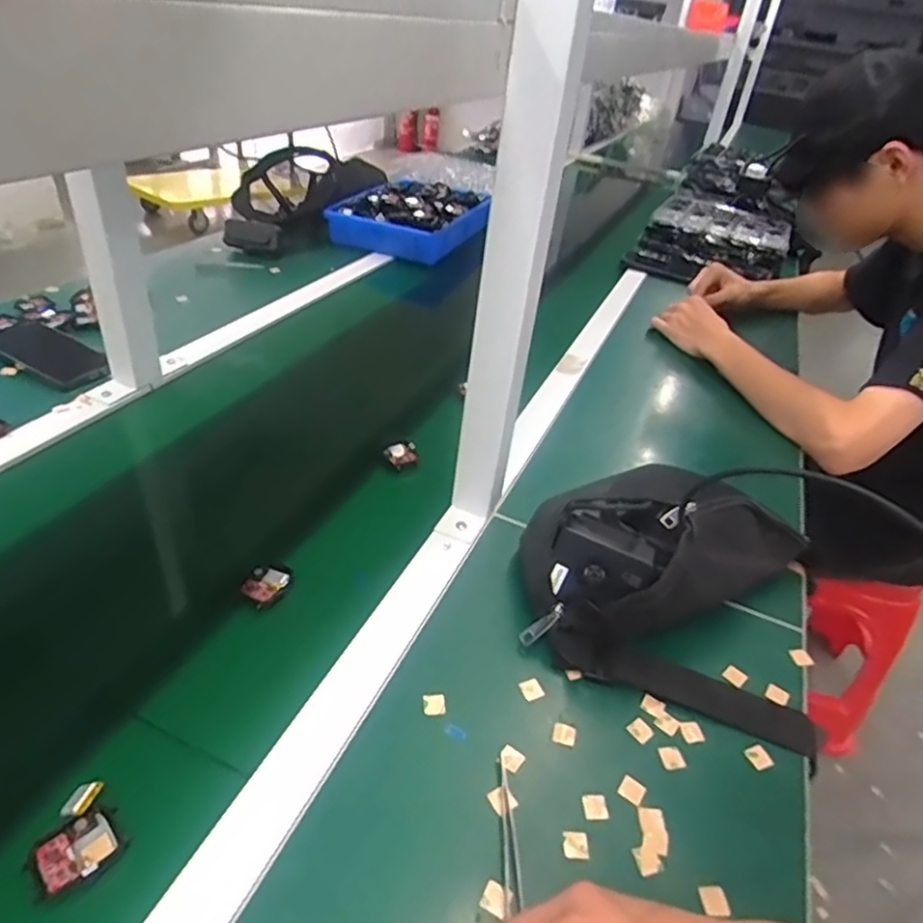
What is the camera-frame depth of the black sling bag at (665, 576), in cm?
54.3
